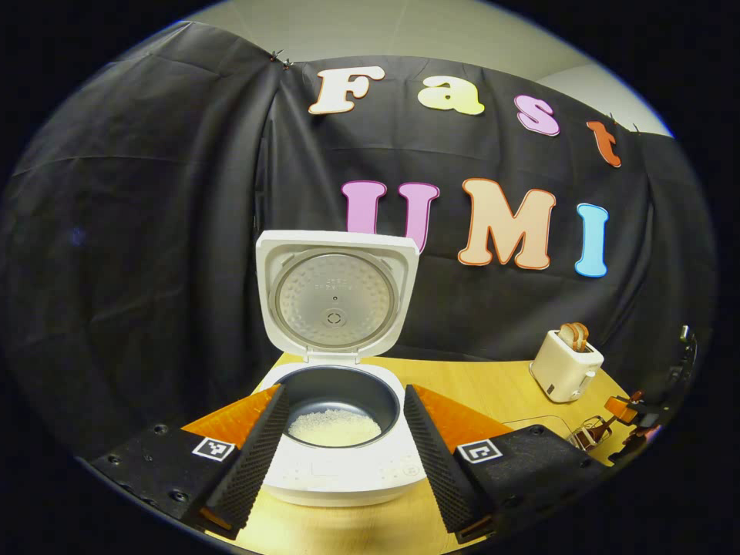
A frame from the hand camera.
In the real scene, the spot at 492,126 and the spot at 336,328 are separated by 80.0 cm, point to point.
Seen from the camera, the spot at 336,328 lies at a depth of 37.9 cm.
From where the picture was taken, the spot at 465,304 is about 73.1 cm away.
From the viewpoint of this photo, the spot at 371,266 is 33.6 cm away.
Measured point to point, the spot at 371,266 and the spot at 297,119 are 72.0 cm apart.
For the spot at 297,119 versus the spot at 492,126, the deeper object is the spot at 297,119.
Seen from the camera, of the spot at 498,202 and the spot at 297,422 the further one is the spot at 498,202.
